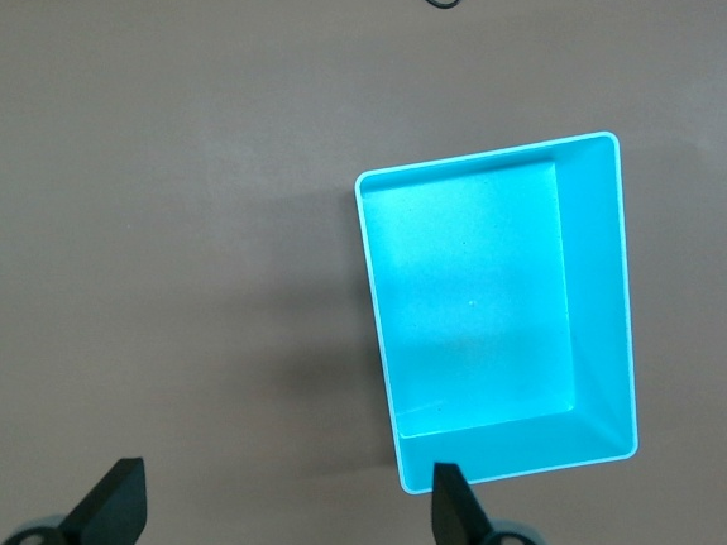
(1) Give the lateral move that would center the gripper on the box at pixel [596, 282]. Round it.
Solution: 29cm right.
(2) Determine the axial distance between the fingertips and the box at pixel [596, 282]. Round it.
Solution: 34cm.
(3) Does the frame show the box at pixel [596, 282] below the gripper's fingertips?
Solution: No.
